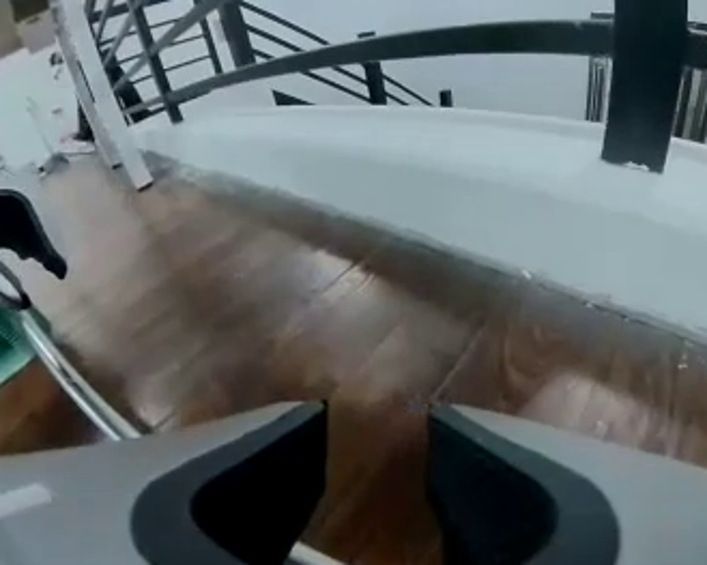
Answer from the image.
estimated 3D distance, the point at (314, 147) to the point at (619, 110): 16 inches
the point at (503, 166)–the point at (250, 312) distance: 12 inches
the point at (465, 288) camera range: 13 inches
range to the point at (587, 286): 11 inches
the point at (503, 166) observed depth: 11 inches
